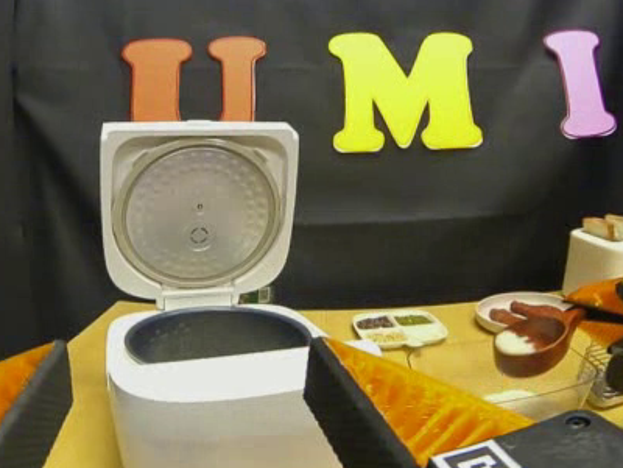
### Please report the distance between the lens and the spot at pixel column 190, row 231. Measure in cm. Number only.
55.3

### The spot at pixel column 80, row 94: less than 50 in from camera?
Yes

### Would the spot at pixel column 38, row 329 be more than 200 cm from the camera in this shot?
No

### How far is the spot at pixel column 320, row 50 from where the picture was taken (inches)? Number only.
40.1

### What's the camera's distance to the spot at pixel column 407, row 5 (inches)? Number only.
39.9

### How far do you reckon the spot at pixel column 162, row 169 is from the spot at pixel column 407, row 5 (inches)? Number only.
32.0

